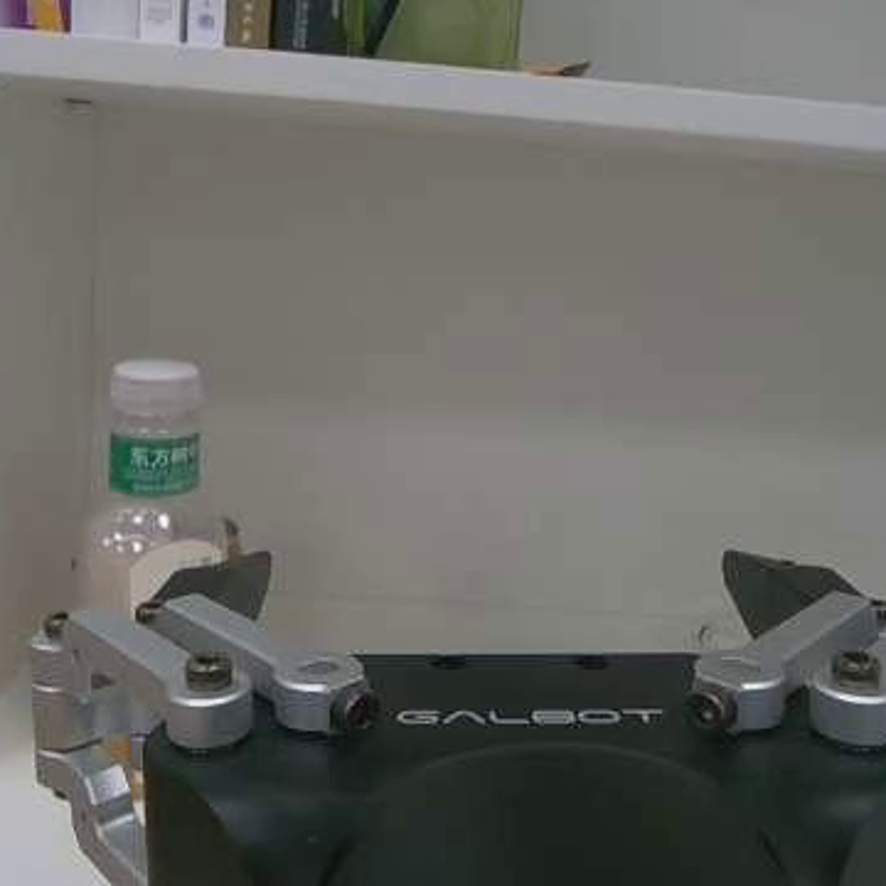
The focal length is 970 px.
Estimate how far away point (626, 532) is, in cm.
68.9
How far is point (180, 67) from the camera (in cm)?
39.7
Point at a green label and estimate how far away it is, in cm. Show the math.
Pixel: (146, 463)
Edge pixels: (109, 465), (198, 465)
Apparent size = 198 - 109 = 89 px
Actual size ≈ 3.9 cm
Depth = focal length * actual size / apparent size = 970 * 3.9 / 89 = 42.5 cm
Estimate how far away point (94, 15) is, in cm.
44.2
